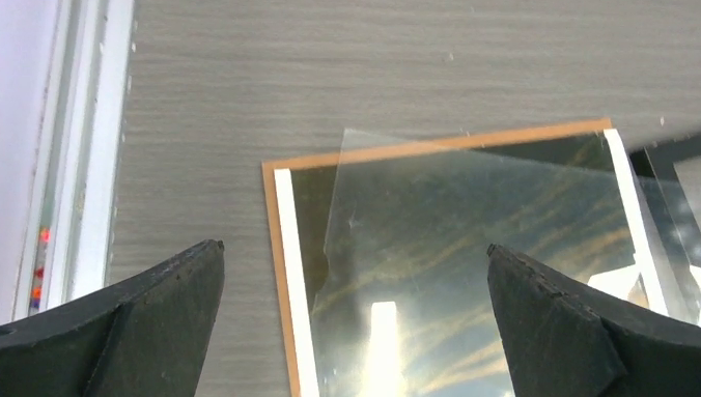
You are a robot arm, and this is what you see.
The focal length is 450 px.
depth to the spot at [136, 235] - 33.6 centimeters
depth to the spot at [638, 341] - 6.9 centimeters
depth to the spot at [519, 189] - 36.7 centimeters
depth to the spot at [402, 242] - 35.0 centimeters
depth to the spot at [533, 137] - 37.6 centimeters
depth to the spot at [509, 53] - 39.2 centimeters
